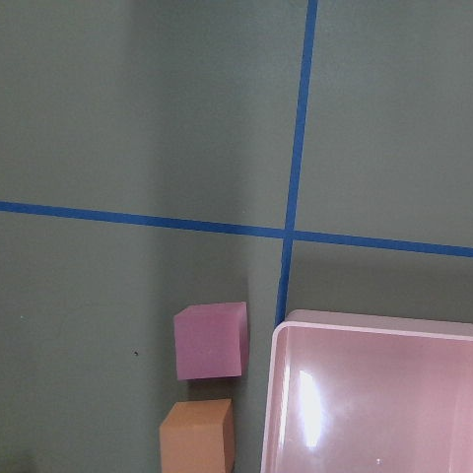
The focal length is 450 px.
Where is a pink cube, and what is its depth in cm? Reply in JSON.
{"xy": [211, 330], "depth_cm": 42.2}
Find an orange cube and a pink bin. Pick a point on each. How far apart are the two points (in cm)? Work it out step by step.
Orange cube: at (198, 428), depth ≈ 42.2 cm
Pink bin: at (373, 394), depth ≈ 48.7 cm
Gap in the image plane ≈ 17.3 cm
Depth gap = 48.7 - 42.2 = 6.5 cm
Distance = √(gap in the image plane² + depth gap²) = √(17.3² + 6.5²) = 18.5 cm
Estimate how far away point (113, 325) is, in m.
0.483
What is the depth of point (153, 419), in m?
0.487
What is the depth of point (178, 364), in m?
0.422
